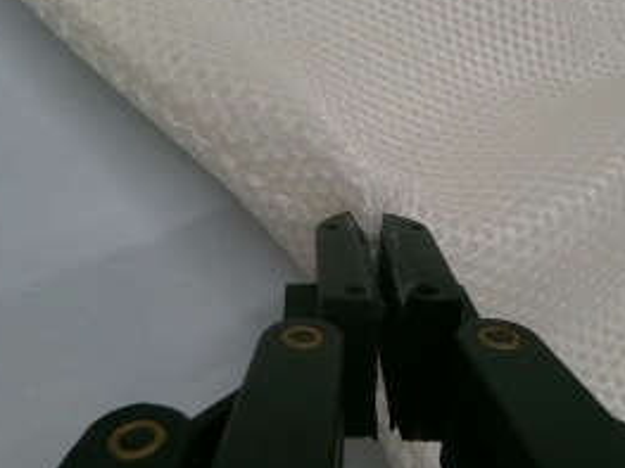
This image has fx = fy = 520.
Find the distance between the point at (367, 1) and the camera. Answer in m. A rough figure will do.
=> 0.17 m or so.
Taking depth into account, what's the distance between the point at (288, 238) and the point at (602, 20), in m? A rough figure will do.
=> About 0.17 m, straight-line.
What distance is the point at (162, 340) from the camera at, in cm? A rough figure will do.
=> The depth is 11 cm.
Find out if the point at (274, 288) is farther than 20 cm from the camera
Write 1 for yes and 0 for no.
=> 0
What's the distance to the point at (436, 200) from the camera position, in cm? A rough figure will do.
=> Roughly 14 cm.
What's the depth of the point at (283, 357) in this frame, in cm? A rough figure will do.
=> About 7 cm from the camera.
